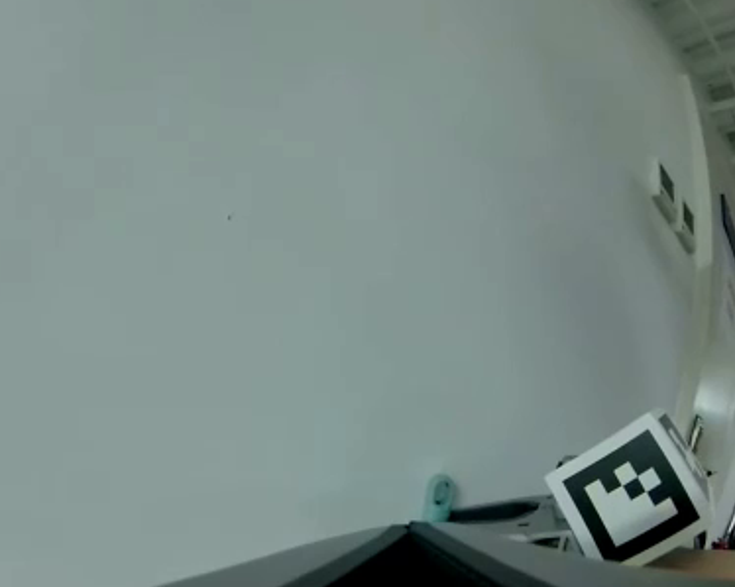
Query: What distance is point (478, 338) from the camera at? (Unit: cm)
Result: 23.7 centimetres.
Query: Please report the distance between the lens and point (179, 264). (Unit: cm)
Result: 17.9 centimetres.
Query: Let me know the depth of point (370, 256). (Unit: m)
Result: 0.216 metres.
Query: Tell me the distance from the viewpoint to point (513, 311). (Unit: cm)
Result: 25.3 centimetres.
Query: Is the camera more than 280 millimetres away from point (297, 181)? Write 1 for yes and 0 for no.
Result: 0
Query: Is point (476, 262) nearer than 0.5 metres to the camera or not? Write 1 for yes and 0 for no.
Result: 1
